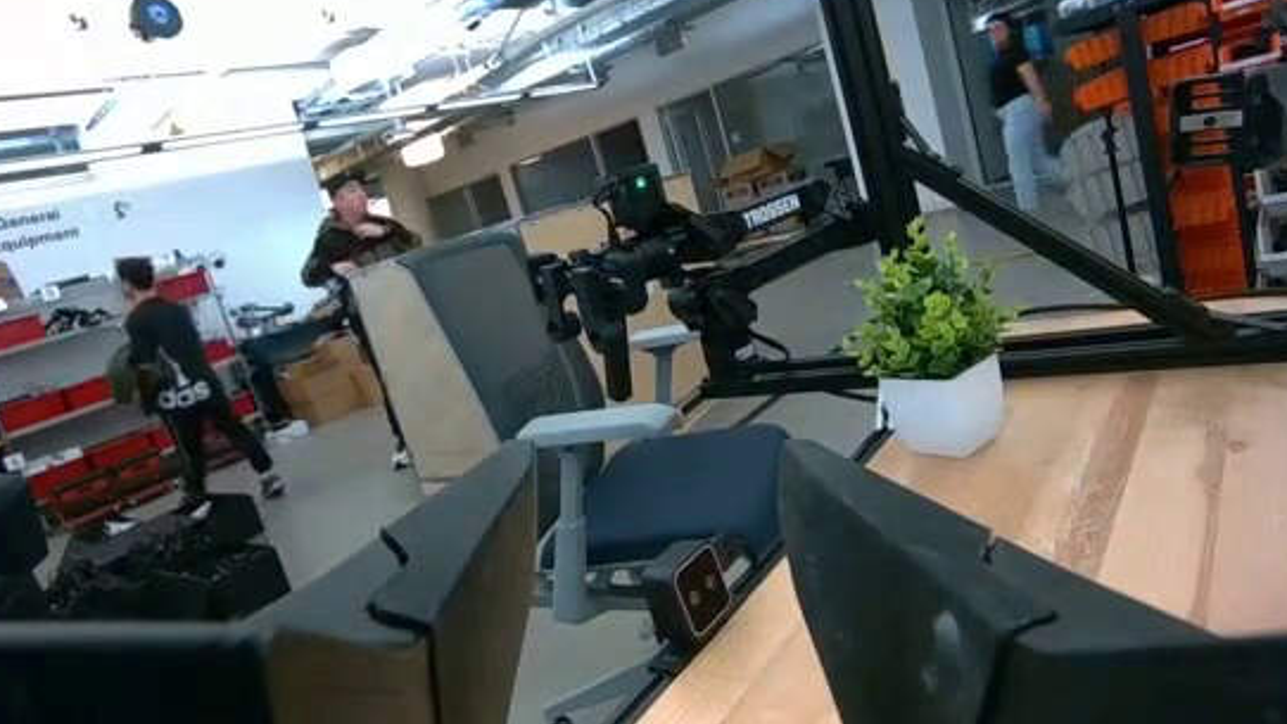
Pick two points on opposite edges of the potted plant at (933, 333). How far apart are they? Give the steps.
Actual span ≈ 16.5 cm
Endpoints: (886, 257), (996, 435)
Span in pixels = sqrt((996 - 886)^2 + (435 - 257)^2) = 209 px
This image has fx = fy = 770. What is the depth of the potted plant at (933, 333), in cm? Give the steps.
Depth = focal length * actual span / span in pixels = 770 * 16.5 / 209 = 60.8 cm
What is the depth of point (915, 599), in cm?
7.0
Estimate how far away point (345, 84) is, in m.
5.281
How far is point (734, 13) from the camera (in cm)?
494.0
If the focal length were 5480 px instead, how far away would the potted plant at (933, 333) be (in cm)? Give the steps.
Depth = focal length * actual span / span in pixels = 5480 * 16.5 / 209 = 432.6 cm
